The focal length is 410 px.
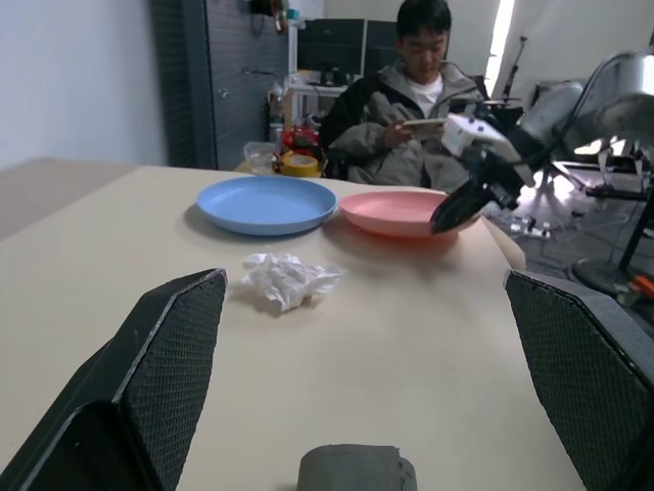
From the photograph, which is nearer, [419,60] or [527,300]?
[527,300]

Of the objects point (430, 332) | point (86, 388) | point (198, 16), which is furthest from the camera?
point (198, 16)

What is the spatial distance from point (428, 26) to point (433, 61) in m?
0.104

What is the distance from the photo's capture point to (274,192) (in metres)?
0.629

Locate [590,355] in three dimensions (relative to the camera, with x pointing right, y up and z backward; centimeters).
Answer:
(4.6, -1.9, -7.0)

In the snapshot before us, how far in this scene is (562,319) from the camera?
7.9 centimetres

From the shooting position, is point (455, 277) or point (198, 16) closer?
point (455, 277)

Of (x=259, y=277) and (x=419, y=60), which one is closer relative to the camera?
(x=259, y=277)

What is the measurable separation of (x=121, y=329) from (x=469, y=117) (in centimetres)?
44.8

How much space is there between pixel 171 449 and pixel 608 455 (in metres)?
0.072

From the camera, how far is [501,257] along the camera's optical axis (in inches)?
18.44

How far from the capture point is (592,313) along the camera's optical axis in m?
0.071

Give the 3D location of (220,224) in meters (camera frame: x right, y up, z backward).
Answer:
(-0.132, 0.029, -0.497)

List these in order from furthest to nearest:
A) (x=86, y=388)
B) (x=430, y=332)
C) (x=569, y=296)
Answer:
1. (x=430, y=332)
2. (x=569, y=296)
3. (x=86, y=388)

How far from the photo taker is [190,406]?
0.078 m

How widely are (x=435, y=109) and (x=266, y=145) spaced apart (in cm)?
56.3

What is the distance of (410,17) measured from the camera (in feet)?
3.449

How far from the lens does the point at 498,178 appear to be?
41.5cm

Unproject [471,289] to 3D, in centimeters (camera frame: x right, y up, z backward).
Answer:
(14.4, -4.2, -40.4)

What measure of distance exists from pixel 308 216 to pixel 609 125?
348 millimetres

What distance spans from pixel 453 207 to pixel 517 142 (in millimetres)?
94

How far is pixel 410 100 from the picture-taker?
1189 mm

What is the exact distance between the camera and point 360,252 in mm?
468
